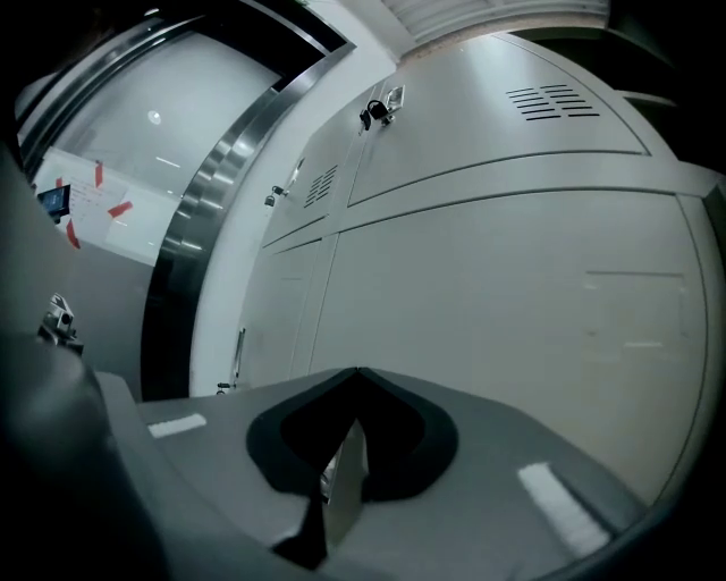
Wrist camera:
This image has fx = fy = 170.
Of the two, the spot at pixel (x=441, y=211) and the spot at pixel (x=364, y=160), the one nearest the camera is the spot at pixel (x=441, y=211).
The spot at pixel (x=405, y=220) sits deeper in the scene than the spot at pixel (x=489, y=207), by 5 centimetres.
The scene depth at the spot at pixel (x=359, y=343) is 11 centimetres.
From where the picture was taken, the spot at pixel (x=296, y=370) is about 14 centimetres away.
The distance of the spot at pixel (x=364, y=160) from the spot at pixel (x=489, y=207) is about 14 centimetres.
